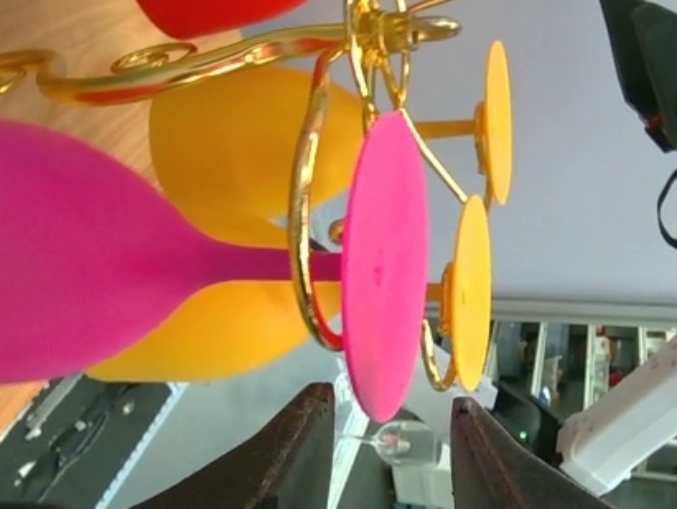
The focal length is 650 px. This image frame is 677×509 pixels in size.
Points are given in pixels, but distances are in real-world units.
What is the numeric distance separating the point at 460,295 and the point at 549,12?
56.2 centimetres

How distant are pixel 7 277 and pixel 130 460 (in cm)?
45.8

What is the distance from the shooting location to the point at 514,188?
81.0 centimetres

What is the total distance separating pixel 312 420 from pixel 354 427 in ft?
3.24

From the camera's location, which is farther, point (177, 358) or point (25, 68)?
point (25, 68)

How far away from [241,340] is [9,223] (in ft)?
0.36

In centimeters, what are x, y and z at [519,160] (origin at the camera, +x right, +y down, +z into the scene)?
(22.2, -11.5, 78.7)

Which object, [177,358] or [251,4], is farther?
[251,4]

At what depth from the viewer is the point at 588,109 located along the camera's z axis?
0.72 m

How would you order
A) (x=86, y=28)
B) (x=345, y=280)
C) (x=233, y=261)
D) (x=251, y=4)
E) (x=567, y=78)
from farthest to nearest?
(x=567, y=78)
(x=86, y=28)
(x=251, y=4)
(x=233, y=261)
(x=345, y=280)

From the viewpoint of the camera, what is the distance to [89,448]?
532 millimetres

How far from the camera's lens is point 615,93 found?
27.64 inches

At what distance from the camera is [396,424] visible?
967 millimetres

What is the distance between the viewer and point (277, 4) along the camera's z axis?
330 mm

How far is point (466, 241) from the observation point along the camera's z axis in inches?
9.23

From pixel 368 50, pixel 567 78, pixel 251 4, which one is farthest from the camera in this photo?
pixel 567 78

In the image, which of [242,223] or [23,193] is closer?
[23,193]

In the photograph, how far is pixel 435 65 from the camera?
0.76 meters

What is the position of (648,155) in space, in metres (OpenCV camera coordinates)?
(0.357, -0.114, 0.726)

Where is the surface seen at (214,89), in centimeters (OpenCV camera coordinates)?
(-6.0, -7.9, 32.7)

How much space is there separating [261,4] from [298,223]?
23.2 centimetres

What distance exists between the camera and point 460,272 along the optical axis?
0.731 ft
